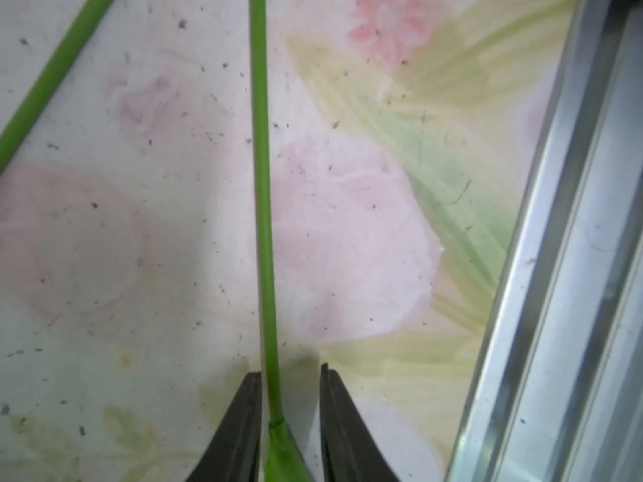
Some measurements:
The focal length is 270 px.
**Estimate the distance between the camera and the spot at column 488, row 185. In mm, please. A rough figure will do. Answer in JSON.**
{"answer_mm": 108}

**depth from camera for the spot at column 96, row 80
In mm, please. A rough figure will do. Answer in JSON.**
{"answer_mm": 82}

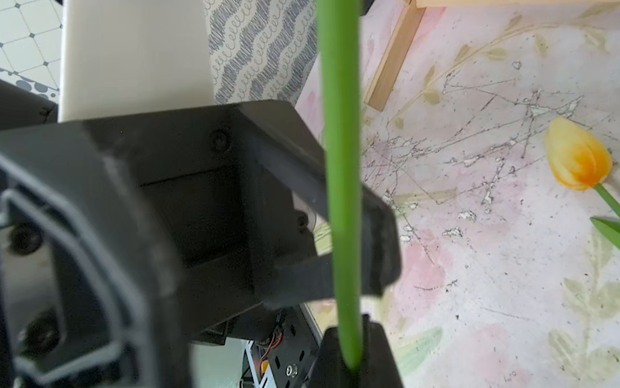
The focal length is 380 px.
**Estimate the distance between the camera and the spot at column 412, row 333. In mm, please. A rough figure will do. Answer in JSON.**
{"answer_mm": 337}

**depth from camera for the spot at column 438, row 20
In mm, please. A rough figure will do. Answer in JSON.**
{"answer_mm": 407}

